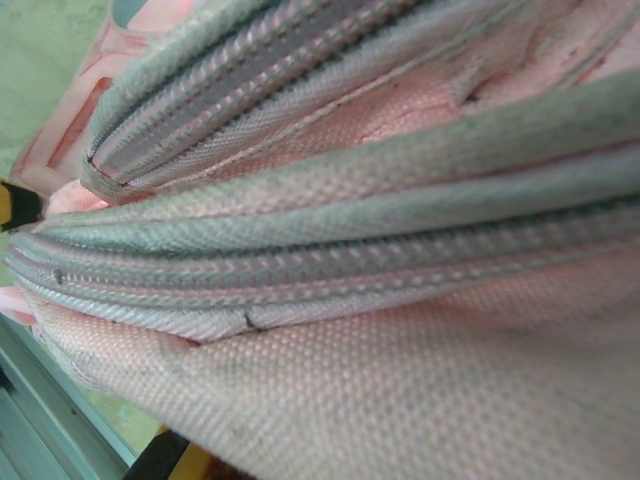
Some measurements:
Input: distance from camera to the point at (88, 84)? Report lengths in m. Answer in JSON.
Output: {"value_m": 0.361}
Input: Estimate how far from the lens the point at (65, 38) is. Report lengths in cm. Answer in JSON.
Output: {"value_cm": 40.2}
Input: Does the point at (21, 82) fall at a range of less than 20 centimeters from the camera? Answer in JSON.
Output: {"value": false}
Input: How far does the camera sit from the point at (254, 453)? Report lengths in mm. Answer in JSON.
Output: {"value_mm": 59}
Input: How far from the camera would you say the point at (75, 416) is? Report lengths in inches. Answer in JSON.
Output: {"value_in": 10.6}
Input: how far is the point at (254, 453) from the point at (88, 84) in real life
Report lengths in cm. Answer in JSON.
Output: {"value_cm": 40.3}
